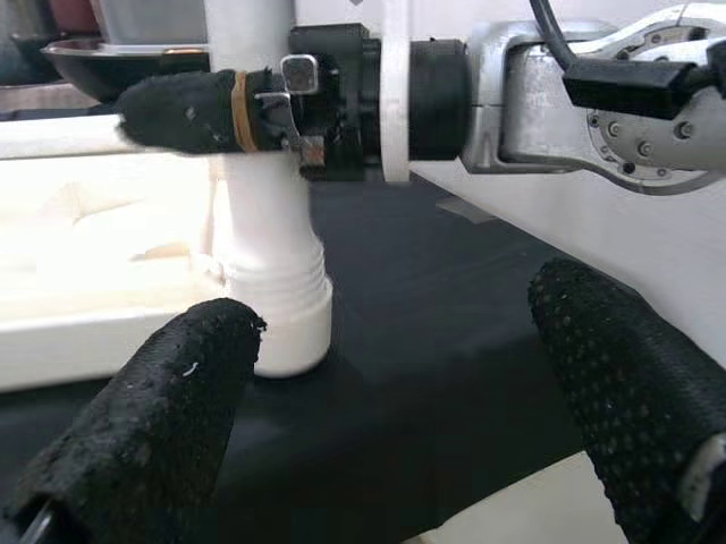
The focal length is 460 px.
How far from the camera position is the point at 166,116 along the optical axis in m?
0.174

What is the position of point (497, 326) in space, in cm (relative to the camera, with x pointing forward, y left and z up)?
(29.6, -8.3, -3.3)

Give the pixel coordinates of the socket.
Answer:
(272, 329)

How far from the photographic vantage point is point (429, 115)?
167 millimetres

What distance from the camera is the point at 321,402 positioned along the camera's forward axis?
0.232 m

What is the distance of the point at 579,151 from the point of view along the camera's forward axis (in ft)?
0.544

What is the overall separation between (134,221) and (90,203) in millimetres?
53

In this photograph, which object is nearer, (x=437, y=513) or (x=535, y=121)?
(x=535, y=121)

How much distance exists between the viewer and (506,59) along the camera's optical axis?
0.161 meters

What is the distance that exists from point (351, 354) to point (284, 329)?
1.91 inches

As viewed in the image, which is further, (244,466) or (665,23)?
(244,466)

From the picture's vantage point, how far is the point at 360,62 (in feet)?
0.534

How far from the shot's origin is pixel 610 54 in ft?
0.500

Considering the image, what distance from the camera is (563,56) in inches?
6.03

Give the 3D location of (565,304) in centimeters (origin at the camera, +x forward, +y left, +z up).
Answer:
(8.7, -3.7, -0.5)

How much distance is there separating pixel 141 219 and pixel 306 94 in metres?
0.260

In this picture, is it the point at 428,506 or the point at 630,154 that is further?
the point at 428,506

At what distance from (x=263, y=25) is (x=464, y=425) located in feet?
0.750
